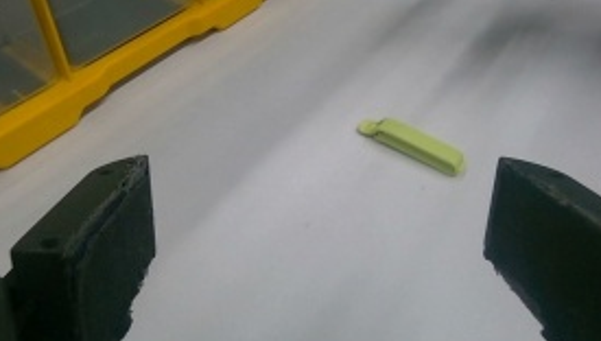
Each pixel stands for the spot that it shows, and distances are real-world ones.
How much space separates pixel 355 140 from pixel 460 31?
16.6 centimetres

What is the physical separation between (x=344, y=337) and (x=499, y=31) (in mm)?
301

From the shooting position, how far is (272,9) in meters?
0.402

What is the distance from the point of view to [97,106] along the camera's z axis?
12.17 inches

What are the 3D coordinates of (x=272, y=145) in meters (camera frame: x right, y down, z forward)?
(-0.018, -0.016, 0.296)

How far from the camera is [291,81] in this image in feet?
1.112

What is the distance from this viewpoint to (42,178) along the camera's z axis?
266 mm

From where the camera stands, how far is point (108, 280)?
2.98 inches

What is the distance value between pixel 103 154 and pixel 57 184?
0.032 m

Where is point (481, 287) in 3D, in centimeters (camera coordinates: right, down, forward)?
(8.9, 5.8, 24.0)

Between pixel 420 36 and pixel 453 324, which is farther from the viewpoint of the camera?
pixel 420 36

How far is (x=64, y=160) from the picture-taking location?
27.6 cm

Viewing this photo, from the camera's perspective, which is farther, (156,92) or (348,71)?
(348,71)

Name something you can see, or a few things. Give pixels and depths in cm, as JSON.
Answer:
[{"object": "clip", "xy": [411, 145], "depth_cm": 28.8}]

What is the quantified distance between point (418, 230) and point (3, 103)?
0.243 metres

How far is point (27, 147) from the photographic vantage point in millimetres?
273

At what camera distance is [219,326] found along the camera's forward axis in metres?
0.217

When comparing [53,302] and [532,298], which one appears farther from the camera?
[532,298]
